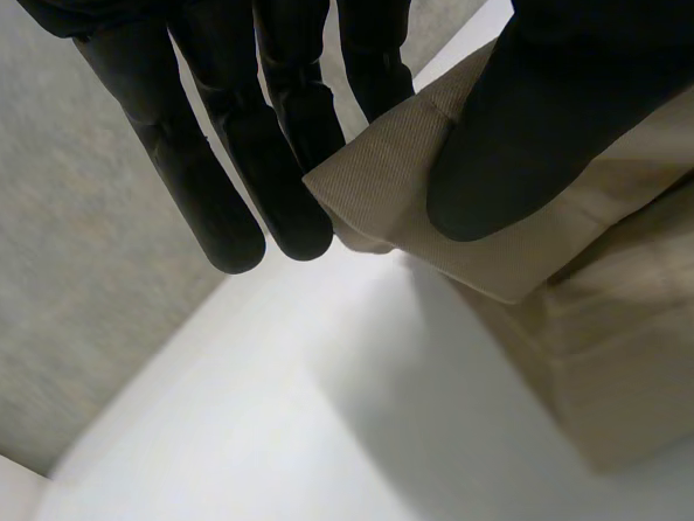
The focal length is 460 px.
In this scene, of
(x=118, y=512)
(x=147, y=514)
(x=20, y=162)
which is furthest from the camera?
(x=20, y=162)

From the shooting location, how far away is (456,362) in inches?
6.92

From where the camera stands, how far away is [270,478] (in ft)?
0.682

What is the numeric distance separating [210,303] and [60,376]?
0.197 metres

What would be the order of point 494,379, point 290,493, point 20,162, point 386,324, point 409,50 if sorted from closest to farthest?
1. point 494,379
2. point 290,493
3. point 386,324
4. point 20,162
5. point 409,50

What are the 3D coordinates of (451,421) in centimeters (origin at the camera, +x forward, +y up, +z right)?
(15.8, -5.6, 3.6)

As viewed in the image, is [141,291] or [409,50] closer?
[141,291]

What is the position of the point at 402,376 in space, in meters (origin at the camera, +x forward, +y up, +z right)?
(0.193, -0.049, 0.023)

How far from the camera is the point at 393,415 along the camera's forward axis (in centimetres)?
18.0

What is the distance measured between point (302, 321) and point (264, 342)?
39mm

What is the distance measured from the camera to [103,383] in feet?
1.849

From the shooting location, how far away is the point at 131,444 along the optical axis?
1.273 feet

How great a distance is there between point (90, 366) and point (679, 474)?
60.1cm

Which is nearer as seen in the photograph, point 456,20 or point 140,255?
point 140,255

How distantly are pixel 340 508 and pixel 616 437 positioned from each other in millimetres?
98

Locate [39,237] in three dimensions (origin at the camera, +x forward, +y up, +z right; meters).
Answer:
(0.518, 0.025, -0.346)

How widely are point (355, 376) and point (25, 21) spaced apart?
20.92 inches

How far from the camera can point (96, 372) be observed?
55.9cm

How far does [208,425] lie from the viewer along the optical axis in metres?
0.297

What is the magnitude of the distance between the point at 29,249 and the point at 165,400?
26.1cm

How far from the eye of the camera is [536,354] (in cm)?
14.9

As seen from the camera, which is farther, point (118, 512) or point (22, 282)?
point (22, 282)

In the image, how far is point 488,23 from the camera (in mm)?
559
